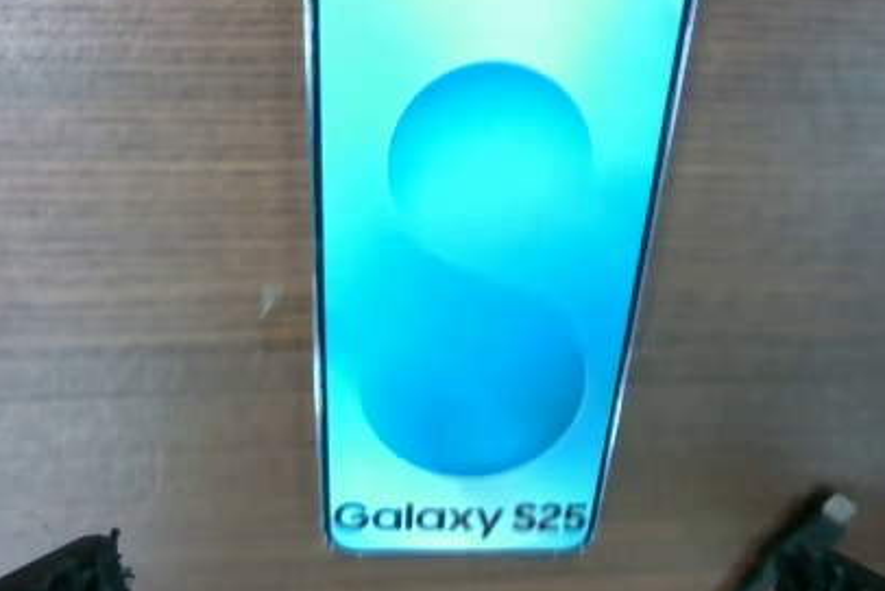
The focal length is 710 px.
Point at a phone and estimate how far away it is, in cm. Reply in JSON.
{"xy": [498, 42], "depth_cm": 12.9}
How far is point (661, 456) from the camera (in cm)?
18.5
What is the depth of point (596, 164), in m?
0.141
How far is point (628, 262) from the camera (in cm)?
15.2
